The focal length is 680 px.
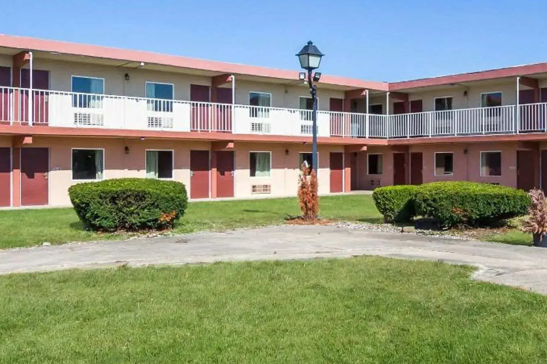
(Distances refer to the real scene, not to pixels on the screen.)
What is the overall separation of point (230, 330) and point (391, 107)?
30.2m

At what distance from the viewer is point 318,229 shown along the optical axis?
1614 cm

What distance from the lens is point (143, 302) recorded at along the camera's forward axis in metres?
8.08

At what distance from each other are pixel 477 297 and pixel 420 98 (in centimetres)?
2757

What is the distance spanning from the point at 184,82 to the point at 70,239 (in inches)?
567

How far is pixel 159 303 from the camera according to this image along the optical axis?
7.96m

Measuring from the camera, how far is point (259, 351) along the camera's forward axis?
5.93 m

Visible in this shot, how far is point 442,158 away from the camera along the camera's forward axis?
32.2 metres

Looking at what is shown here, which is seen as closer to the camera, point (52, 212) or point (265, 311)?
point (265, 311)

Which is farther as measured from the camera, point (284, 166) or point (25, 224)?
point (284, 166)

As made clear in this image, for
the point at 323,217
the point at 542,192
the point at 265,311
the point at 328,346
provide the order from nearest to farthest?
1. the point at 328,346
2. the point at 265,311
3. the point at 542,192
4. the point at 323,217

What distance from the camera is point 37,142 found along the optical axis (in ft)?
81.2

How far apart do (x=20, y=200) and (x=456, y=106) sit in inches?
749

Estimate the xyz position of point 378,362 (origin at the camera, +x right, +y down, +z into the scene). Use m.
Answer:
(0.84, 1.41, 5.49)

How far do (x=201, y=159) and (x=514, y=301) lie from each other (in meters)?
22.2

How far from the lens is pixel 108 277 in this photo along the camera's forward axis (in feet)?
31.9

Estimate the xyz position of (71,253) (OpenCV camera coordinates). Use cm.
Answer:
(-340, 118, 1276)

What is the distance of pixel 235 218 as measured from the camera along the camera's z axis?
19340mm

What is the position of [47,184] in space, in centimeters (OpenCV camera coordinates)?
(-764, -1, 2525)

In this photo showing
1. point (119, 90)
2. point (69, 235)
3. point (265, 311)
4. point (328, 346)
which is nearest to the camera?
point (328, 346)

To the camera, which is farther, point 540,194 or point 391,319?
point 540,194

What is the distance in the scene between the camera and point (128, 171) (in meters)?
26.7

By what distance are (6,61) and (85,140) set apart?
3.68 meters
